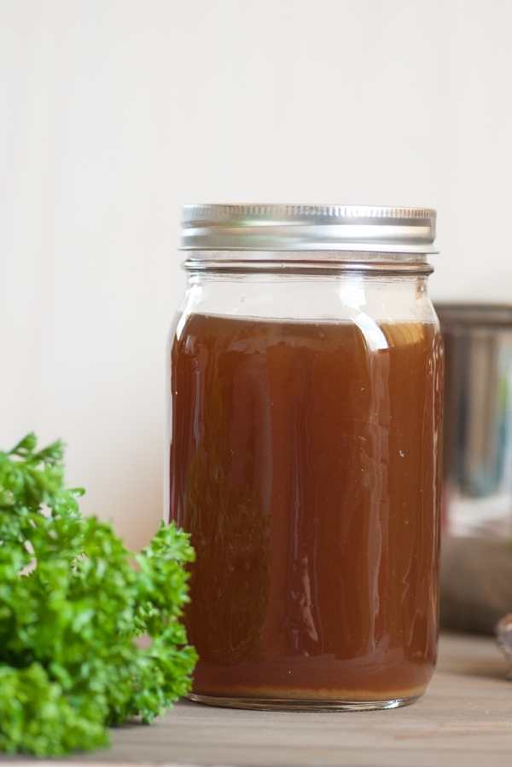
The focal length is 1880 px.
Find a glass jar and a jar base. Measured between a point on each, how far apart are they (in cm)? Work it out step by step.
Glass jar: pixel (306, 454), depth ≈ 64.7 cm
Jar base: pixel (299, 703), depth ≈ 65.0 cm
Gap in the image plane ≈ 8.6 cm
Depth gap = 65.0 - 64.7 = 0.3 cm
Distance = sqrt(gap in the image plane^2 + depth gap^2) = sqrt(8.6^2 + 0.3^2) = 8.6 cm
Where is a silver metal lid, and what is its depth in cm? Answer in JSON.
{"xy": [306, 227], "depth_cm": 64.3}
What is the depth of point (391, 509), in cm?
65.8
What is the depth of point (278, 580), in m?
0.650
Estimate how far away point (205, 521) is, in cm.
66.2
